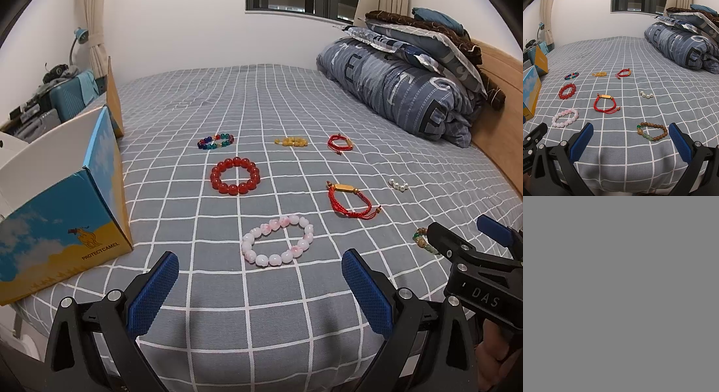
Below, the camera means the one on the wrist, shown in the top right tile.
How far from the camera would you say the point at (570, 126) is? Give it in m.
About 0.194 metres.
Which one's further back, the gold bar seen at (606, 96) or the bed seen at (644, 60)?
It would be the bed.
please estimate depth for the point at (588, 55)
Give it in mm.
682 millimetres, roughly.
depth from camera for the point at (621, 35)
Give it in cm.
The camera is 104.4 centimetres from the point at (621, 35).
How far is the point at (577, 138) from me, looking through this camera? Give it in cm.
Around 7.8 centimetres.
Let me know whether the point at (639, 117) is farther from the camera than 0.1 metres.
Yep.
